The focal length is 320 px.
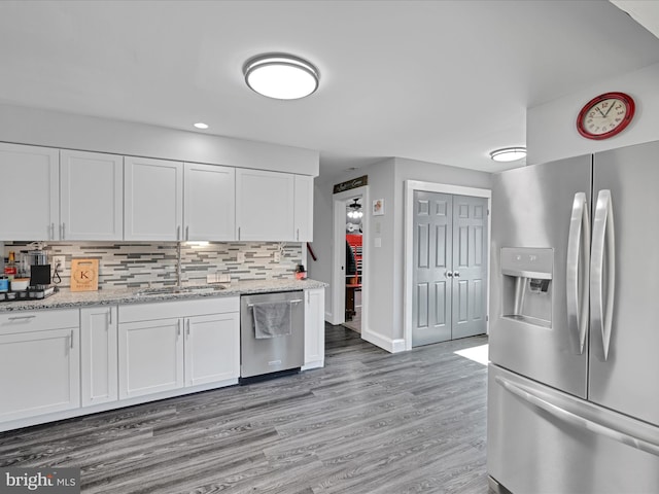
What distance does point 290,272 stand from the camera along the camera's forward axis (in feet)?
13.1

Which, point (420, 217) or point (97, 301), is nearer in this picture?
point (97, 301)

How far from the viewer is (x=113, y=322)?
2615 millimetres

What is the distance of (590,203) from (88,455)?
10.5 ft

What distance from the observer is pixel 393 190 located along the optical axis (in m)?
4.07

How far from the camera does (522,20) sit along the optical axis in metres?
1.50

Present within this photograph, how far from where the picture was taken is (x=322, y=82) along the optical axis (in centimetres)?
214

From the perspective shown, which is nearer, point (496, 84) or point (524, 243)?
point (524, 243)

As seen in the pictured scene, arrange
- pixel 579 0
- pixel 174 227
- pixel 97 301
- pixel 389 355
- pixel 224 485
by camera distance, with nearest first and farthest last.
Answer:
pixel 579 0 < pixel 224 485 < pixel 97 301 < pixel 174 227 < pixel 389 355

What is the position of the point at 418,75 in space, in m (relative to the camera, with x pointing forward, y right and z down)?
(2.03, 0.56, -1.08)

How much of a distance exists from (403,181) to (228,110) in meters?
2.34

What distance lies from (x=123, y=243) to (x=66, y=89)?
1413 mm

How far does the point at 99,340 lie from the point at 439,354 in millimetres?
3584

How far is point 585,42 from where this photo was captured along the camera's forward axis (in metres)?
1.67

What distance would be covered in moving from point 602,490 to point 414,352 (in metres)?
2.78

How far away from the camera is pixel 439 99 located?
93.0 inches

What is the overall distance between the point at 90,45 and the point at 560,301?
2.72 m

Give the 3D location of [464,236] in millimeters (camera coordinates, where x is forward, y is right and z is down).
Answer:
(4637, 1944, -155)

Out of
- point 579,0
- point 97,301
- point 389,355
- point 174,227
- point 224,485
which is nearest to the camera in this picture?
point 579,0

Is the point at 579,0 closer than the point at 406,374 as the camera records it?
Yes

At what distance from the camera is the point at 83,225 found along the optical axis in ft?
9.04

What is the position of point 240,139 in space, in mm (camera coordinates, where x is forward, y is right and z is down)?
(3311, -913, -1103)

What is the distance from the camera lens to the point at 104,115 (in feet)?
8.87
